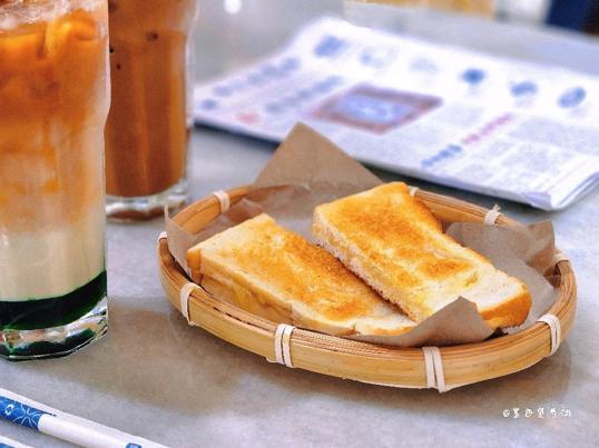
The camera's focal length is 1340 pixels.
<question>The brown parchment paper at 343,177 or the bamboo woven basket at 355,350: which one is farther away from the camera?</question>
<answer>The brown parchment paper.</answer>
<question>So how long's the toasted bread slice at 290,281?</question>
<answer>11.9 centimetres.</answer>
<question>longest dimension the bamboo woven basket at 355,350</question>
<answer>19.1 centimetres.</answer>
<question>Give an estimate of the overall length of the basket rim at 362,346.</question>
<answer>20.3 centimetres.</answer>
